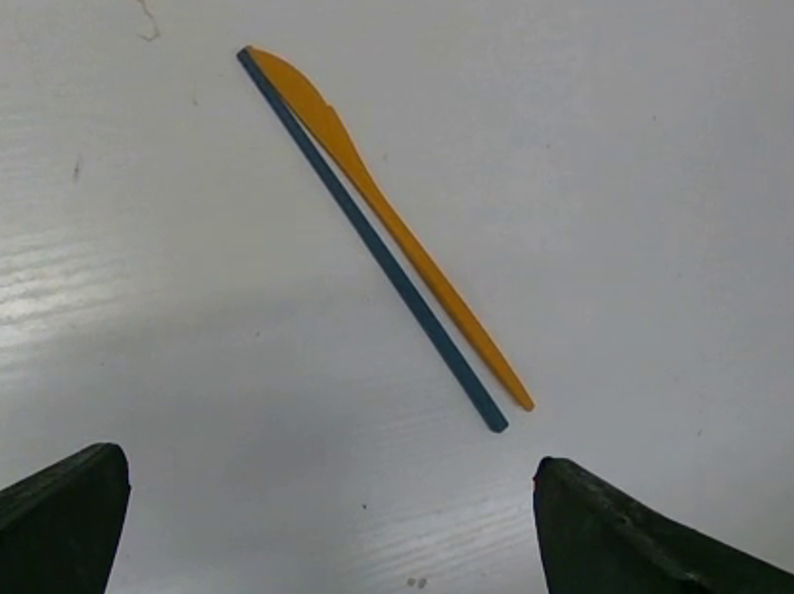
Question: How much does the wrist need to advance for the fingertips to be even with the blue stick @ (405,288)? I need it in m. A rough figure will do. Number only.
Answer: 0.15

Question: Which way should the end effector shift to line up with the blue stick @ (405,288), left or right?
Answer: right

